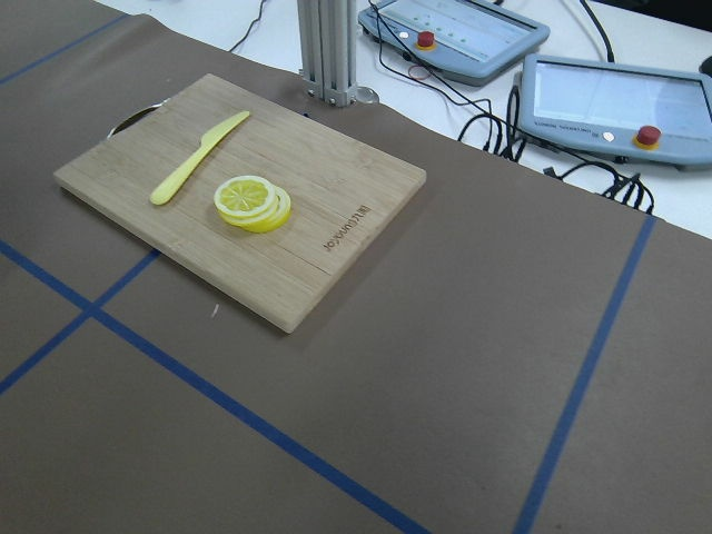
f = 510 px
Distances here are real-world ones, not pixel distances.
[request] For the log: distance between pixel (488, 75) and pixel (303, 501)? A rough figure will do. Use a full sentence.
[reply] The estimated distance from pixel (303, 501) to pixel (488, 75) is 0.73 metres.
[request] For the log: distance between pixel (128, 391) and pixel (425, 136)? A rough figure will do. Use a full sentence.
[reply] The estimated distance from pixel (425, 136) to pixel (128, 391) is 0.42 metres.
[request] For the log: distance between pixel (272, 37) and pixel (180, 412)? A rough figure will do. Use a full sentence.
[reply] The estimated distance from pixel (180, 412) to pixel (272, 37) is 0.79 metres.
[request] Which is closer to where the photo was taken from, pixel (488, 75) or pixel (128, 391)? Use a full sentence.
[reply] Comparing how far pixel (488, 75) and pixel (128, 391) are from the camera, the nearer is pixel (128, 391).
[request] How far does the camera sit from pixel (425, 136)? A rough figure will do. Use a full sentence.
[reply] The distance from the camera to pixel (425, 136) comes out to 0.61 metres.
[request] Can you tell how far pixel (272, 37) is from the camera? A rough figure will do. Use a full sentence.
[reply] The depth of pixel (272, 37) is 0.97 metres.
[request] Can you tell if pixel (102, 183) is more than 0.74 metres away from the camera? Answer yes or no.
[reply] no
